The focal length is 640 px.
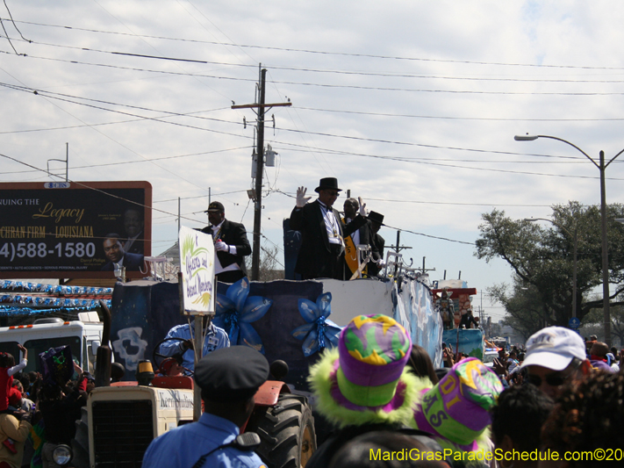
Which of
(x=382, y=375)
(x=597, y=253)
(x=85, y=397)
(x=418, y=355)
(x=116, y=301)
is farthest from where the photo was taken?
(x=597, y=253)

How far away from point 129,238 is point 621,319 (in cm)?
5569

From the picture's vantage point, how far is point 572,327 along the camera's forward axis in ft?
95.2

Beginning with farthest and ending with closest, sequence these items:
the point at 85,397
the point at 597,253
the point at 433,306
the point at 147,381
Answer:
the point at 597,253
the point at 433,306
the point at 85,397
the point at 147,381

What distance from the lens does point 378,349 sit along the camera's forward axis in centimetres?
253

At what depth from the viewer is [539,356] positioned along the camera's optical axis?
3048 millimetres

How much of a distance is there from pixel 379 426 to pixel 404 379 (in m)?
0.26

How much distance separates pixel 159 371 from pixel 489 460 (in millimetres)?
4012

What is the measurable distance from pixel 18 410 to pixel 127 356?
1671mm

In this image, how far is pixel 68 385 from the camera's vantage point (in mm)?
6876

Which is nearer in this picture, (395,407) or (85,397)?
(395,407)

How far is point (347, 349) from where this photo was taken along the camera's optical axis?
2.55 m

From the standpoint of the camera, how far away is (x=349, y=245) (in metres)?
10.4

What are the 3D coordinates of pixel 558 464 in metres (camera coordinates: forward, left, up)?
(1.87, -0.71, -0.66)

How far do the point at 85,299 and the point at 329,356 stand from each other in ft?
77.1

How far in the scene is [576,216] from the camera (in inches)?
1806

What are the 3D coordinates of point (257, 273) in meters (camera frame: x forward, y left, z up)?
(24.46, 2.08, -1.51)

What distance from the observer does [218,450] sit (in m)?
2.42

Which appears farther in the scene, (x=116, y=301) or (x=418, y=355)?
(x=116, y=301)

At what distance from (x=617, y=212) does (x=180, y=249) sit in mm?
47385

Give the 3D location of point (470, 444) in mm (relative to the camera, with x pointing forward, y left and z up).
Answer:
(2701, -664, -881)

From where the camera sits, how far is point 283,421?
18.1 ft

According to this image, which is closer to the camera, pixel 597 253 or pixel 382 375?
pixel 382 375
